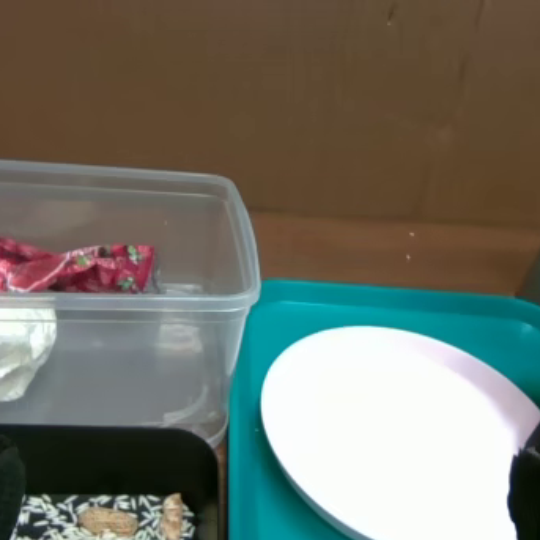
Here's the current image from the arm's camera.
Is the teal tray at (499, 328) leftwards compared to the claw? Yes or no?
No.

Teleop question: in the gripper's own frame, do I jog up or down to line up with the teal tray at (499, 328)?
It's down.

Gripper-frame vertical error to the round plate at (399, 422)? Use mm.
It's 154 millimeters down in the gripper's frame.

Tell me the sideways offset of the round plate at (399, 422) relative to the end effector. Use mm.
Around 85 millimeters right.

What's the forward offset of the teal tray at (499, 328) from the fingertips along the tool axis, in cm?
That'd be 32.4 centimeters.

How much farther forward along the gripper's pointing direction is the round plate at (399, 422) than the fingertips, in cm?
18.8 centimeters ahead.

